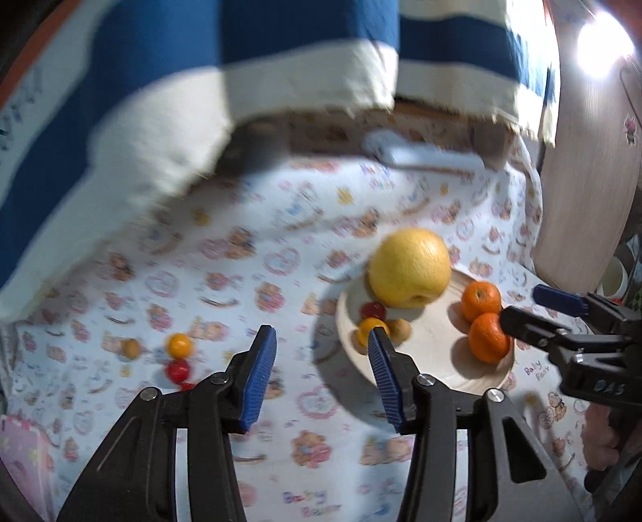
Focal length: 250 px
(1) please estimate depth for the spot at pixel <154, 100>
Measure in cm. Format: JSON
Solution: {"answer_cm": 6.5}
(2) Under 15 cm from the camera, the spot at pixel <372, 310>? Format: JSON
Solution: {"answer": false}
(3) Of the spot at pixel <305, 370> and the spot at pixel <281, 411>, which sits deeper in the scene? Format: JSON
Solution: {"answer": "spot at pixel <305, 370>"}
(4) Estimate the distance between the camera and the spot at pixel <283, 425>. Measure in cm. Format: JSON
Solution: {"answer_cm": 17.0}
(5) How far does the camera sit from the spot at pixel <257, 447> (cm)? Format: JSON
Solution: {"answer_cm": 15.3}
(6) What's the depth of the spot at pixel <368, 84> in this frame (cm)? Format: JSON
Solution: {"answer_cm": 12.5}
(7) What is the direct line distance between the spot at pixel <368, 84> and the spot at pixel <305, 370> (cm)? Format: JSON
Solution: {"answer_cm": 23.5}
